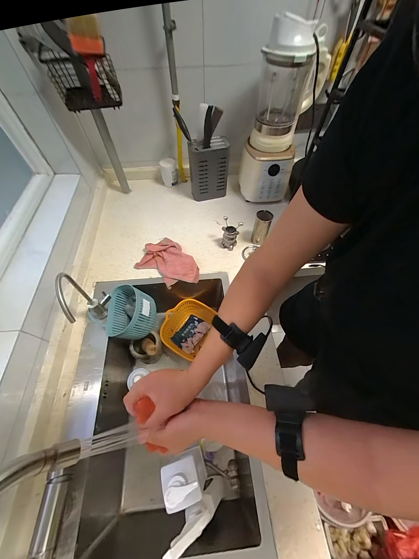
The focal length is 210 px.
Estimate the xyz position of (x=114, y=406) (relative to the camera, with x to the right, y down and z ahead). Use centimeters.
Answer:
(-31.4, 41.8, 69.0)

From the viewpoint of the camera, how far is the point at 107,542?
44.0cm

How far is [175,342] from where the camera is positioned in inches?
31.39

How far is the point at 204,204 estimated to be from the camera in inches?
35.97

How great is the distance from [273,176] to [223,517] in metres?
1.018

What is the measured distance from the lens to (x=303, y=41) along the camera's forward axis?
0.560 meters

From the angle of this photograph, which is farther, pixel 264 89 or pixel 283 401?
pixel 264 89

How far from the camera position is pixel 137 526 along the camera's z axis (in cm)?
48.6

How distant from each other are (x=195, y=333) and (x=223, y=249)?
0.336m

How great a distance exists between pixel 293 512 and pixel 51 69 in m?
1.109

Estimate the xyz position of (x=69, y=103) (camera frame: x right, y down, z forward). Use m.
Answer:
(-0.388, -0.488, 0.580)

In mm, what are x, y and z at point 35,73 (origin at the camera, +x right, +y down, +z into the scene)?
(-440, -520, 526)

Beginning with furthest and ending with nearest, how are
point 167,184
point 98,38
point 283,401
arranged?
1. point 167,184
2. point 98,38
3. point 283,401

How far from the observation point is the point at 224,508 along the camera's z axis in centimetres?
53.3

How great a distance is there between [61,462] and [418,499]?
393 millimetres

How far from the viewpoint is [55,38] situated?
471mm

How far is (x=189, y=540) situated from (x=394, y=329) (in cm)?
51.0

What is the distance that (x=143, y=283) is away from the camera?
0.716 m

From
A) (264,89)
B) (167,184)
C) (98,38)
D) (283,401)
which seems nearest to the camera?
(283,401)

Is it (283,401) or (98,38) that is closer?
(283,401)

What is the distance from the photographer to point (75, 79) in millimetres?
588

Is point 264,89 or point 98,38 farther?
point 264,89

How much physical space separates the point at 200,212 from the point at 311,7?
0.638m
